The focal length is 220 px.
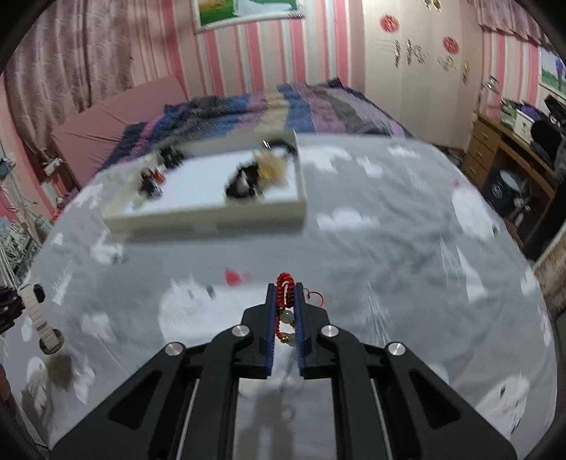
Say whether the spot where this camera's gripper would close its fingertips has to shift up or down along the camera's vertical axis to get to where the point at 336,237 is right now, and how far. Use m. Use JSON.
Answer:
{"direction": "up", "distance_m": 0.030}

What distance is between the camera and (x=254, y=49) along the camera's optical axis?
6.354 feet

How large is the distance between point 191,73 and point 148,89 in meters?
0.764

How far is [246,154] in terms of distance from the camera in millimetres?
423

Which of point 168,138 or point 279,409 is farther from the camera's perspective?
point 168,138

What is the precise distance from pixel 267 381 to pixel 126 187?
40.1 cm

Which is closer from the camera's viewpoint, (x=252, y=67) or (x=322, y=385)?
(x=322, y=385)

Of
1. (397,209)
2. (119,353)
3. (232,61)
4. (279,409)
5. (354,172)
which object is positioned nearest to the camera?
(279,409)

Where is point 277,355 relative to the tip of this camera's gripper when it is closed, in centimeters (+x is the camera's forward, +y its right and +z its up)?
(3.7, -0.6, -6.9)

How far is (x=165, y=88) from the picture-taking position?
6.340 ft

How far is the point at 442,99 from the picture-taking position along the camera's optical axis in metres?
1.614

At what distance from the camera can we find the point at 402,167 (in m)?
0.351

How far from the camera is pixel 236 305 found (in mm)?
202

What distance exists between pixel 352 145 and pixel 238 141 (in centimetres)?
24.1

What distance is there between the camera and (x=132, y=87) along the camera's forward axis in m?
1.462

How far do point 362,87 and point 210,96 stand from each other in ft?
5.061

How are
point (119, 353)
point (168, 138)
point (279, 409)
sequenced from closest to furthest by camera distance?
point (279, 409)
point (119, 353)
point (168, 138)

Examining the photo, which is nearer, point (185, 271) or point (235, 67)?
point (185, 271)

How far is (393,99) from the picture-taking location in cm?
177.4

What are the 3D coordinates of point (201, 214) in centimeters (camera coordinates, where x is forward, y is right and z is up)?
(26.8, -10.5, 2.4)

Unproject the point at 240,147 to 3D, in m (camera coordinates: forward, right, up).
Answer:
(0.431, -0.091, 0.180)

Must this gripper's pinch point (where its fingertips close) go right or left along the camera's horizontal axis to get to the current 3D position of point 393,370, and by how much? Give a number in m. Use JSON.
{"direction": "right", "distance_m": 0.033}

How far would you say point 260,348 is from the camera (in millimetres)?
71

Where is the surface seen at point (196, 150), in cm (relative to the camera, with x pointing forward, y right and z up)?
(43.1, -19.1, 18.2)

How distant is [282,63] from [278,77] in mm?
203

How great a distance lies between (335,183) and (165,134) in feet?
5.093

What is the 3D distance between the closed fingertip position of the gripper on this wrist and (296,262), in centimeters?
10.5
